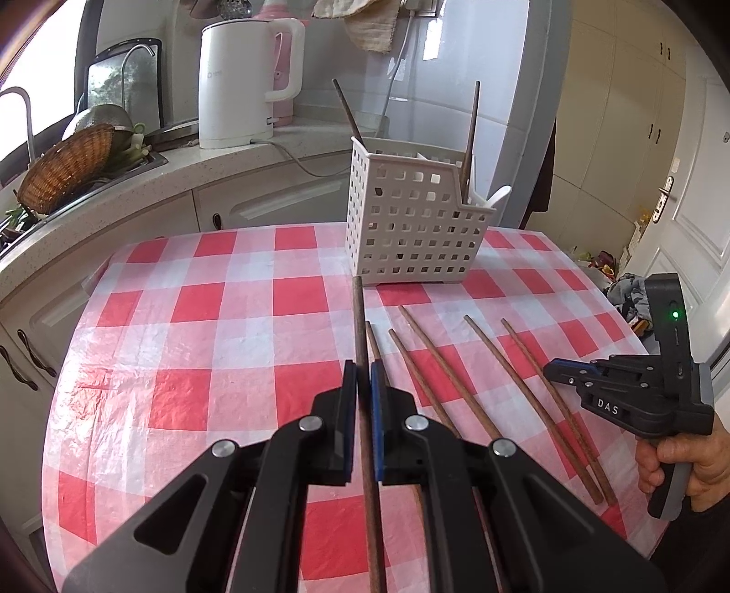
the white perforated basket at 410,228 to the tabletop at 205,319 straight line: 22.3 centimetres
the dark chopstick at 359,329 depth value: 14.9 centimetres
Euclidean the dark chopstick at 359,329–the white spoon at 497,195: 21.5 centimetres
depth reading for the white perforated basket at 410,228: 26.7 centimetres
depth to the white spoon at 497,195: 25.4 centimetres
